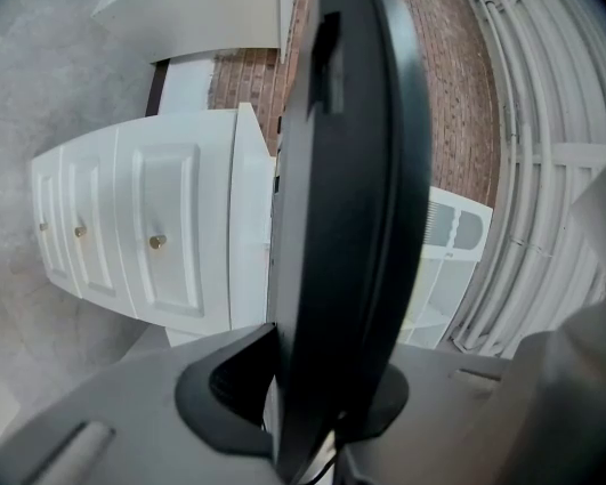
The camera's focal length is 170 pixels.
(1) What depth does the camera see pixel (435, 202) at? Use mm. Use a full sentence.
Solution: The range from the camera to pixel (435, 202) is 620 millimeters.
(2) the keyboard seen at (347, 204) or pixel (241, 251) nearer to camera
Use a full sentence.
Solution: The nearer to the camera, of the keyboard seen at (347, 204) and pixel (241, 251), is the keyboard seen at (347, 204).
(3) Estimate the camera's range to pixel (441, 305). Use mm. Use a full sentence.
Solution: The range from the camera to pixel (441, 305) is 945 millimeters.
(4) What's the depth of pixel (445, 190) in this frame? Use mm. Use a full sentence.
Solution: From where the picture was taken, pixel (445, 190) is about 947 millimeters away.
